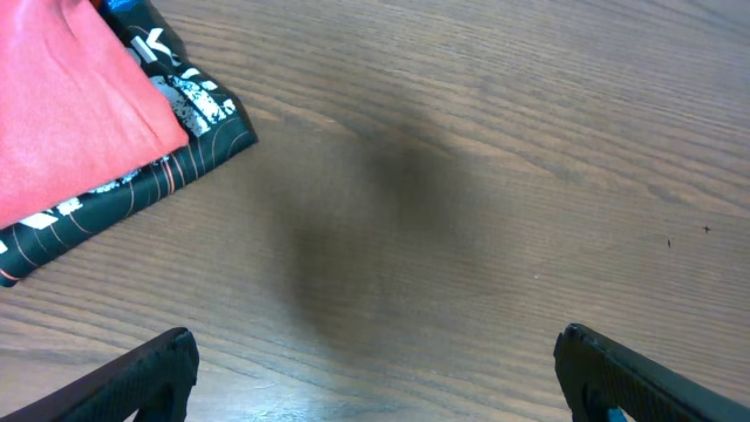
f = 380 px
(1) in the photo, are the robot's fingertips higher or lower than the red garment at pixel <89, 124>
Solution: Lower
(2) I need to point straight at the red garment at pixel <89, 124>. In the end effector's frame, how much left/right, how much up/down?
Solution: Left by 15.8 centimetres, up by 2.4 centimetres
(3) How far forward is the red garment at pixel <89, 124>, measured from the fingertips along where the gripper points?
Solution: 13.6 centimetres
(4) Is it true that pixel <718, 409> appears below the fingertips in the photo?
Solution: Yes
